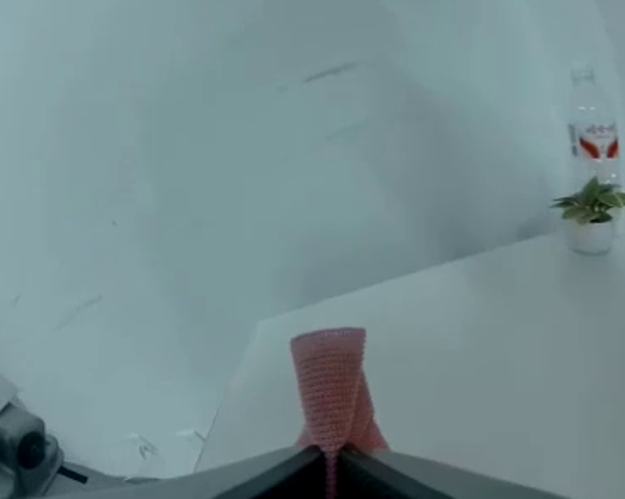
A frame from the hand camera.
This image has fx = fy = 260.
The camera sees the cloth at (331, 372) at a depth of 96 millimeters.
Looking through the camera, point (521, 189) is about 357 millimeters away.
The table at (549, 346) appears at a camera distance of 139 millimeters.
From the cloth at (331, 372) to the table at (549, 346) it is 176 millimeters.
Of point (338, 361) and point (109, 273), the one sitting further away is point (109, 273).
